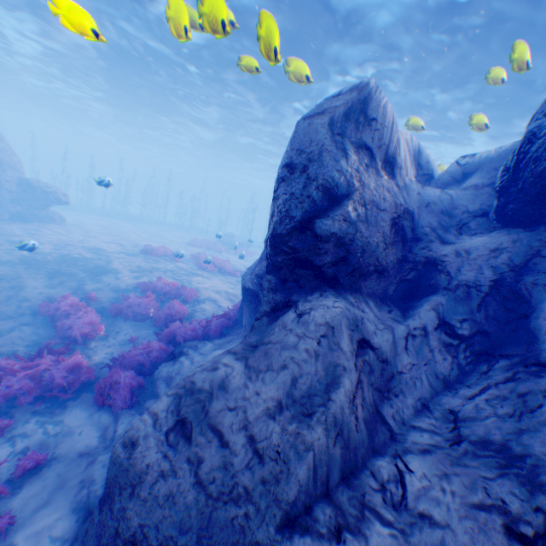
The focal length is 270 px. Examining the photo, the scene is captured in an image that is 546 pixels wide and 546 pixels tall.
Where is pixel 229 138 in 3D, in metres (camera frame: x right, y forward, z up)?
(-5.23, 33.12, 16.30)

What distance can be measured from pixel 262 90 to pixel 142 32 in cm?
777

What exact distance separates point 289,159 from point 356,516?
17.1 feet

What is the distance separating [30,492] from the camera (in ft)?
15.7

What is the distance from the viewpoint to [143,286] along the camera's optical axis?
11852mm

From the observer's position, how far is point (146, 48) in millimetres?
17250

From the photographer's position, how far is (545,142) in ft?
13.1

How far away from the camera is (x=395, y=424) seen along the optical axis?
12.8 ft

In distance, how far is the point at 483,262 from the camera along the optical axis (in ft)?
15.4

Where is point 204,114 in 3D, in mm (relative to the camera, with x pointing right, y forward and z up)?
(-6765, 26891, 15588)

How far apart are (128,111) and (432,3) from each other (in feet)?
106

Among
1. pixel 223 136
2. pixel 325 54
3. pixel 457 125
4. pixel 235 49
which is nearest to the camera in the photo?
pixel 325 54

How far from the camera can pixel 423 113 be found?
17516 mm

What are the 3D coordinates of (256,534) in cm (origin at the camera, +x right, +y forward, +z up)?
(-18, 295, -282)

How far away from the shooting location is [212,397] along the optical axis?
12.8 feet

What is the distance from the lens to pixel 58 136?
6328cm

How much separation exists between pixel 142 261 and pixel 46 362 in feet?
30.8

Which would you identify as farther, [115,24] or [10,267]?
[115,24]

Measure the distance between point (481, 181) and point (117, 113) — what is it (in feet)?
131

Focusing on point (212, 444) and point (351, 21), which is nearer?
point (212, 444)

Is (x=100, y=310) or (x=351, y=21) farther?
(x=351, y=21)

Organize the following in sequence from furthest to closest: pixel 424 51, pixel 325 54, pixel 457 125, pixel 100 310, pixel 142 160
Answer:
pixel 142 160
pixel 457 125
pixel 325 54
pixel 424 51
pixel 100 310

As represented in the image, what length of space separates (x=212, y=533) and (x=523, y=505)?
3.19m
